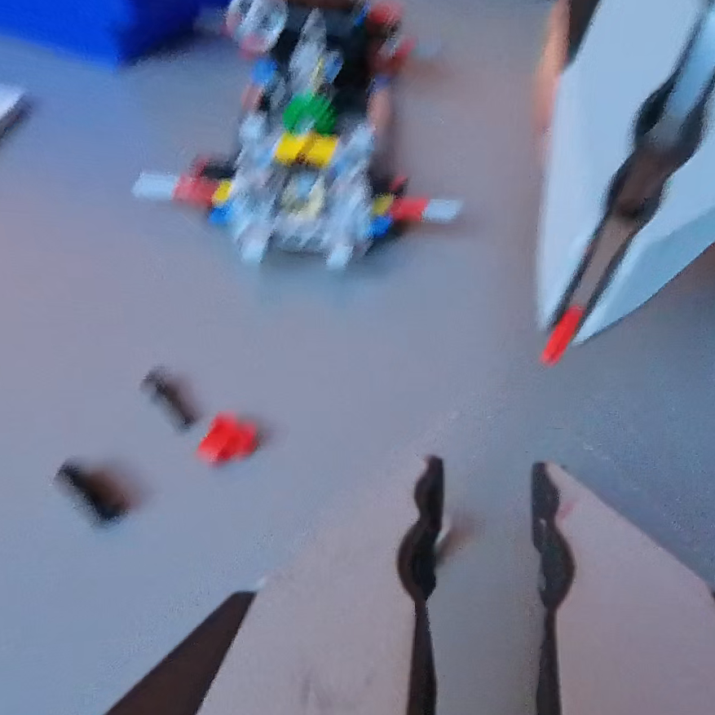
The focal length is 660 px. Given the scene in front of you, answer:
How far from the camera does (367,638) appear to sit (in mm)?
81

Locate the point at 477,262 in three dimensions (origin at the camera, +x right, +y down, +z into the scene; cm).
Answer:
(5.8, -4.0, 32.1)

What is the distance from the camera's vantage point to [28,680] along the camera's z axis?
0.176 metres

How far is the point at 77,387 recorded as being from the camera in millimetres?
256

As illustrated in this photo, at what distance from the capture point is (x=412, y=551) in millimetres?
99

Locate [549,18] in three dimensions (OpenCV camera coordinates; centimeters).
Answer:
(15.1, -24.0, 55.0)

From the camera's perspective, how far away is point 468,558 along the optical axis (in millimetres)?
201

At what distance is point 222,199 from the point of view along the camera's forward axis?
32.2cm

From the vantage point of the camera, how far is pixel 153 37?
447 mm

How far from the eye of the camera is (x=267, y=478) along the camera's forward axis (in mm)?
226

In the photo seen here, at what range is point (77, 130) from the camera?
1.262 feet

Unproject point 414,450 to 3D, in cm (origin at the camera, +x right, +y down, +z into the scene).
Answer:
(2.1, 3.5, 23.6)
